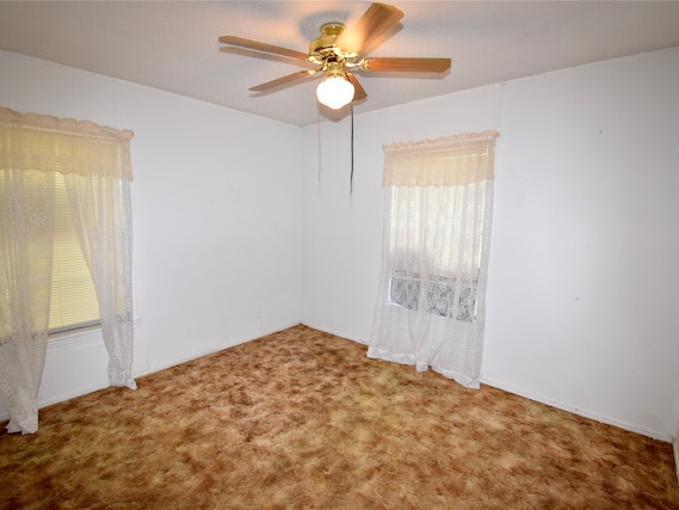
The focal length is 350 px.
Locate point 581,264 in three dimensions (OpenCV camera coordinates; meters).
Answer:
(1.80, 0.07, 2.70)

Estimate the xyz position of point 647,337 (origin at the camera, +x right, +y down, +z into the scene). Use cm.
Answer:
(211, 56, 250)

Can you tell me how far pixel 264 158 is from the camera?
401 cm

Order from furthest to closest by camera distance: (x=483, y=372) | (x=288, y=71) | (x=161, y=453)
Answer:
(x=483, y=372) → (x=288, y=71) → (x=161, y=453)

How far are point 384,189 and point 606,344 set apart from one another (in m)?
2.20

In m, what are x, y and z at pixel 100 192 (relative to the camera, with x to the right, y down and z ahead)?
(-1.86, -0.48, 2.66)

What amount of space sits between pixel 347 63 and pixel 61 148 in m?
2.14

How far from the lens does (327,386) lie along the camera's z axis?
3.08m

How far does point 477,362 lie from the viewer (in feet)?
10.3

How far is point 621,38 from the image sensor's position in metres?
2.17

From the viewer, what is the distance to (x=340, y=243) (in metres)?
4.15

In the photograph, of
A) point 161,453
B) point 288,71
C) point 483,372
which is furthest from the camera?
point 483,372

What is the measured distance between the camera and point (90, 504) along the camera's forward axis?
5.86ft

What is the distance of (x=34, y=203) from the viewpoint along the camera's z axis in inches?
93.4

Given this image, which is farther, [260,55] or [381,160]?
[381,160]

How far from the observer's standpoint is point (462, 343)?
10.5 feet

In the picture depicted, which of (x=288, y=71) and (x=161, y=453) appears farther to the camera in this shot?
(x=288, y=71)

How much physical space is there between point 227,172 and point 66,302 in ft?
6.09

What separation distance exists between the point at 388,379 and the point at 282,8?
2903 millimetres

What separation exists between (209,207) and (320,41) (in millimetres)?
2219

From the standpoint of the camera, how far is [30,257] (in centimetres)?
237

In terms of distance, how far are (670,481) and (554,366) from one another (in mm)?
895
